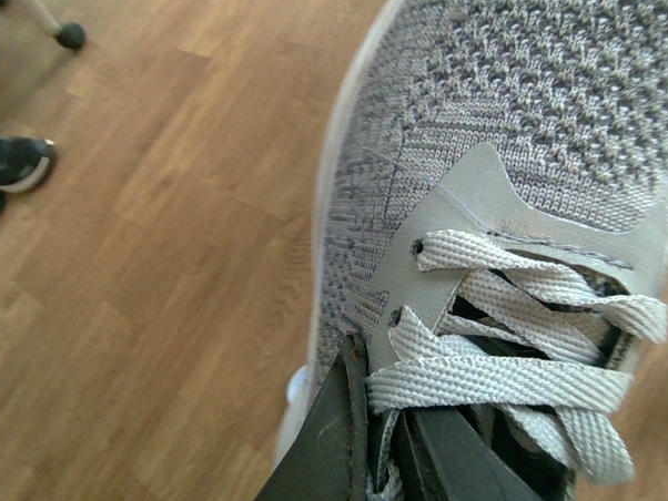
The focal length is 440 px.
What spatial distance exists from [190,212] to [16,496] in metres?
0.48

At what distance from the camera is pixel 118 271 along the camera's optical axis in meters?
0.73

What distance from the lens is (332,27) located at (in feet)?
2.74

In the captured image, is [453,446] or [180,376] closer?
[453,446]

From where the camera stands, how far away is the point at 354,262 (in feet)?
0.35

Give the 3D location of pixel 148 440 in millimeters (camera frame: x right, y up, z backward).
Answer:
(-252, -258, -593)

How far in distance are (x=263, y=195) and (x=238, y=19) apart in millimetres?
469

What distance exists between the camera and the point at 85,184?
0.84 m

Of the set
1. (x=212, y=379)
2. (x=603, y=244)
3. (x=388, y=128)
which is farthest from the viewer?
(x=212, y=379)

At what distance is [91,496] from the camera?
0.58 metres

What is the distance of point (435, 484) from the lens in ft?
0.20

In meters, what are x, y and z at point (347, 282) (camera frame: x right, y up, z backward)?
(0.003, -0.008, -0.107)

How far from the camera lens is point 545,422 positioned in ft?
0.24

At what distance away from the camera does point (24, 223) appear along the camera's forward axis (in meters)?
0.85

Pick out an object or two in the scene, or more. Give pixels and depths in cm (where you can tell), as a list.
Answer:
- grey sneaker [527,103]: 9.6 cm
- dark shoe [7,163]: 81.9 cm
- castor leg [71,32]

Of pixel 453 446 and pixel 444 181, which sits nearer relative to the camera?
pixel 453 446

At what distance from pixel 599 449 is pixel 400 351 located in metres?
0.04

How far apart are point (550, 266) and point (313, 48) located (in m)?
0.84
